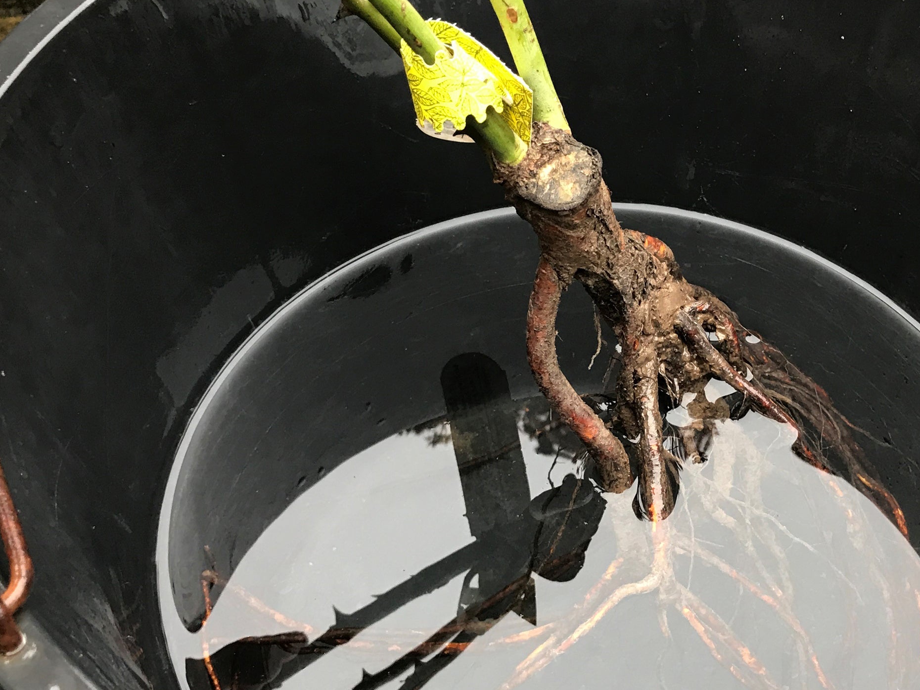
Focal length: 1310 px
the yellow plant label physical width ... 0.021 meters
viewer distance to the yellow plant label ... 0.276 meters
